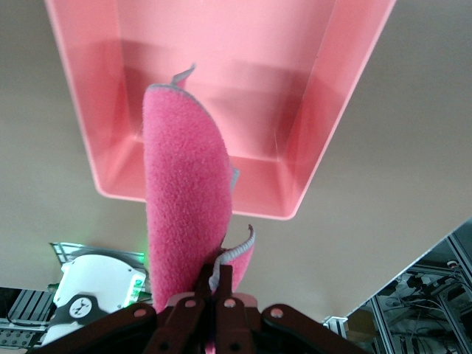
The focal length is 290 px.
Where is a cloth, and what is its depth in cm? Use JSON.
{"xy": [184, 214], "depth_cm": 15.4}
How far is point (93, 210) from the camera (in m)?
0.524
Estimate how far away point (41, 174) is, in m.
0.462
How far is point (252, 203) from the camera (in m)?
0.368
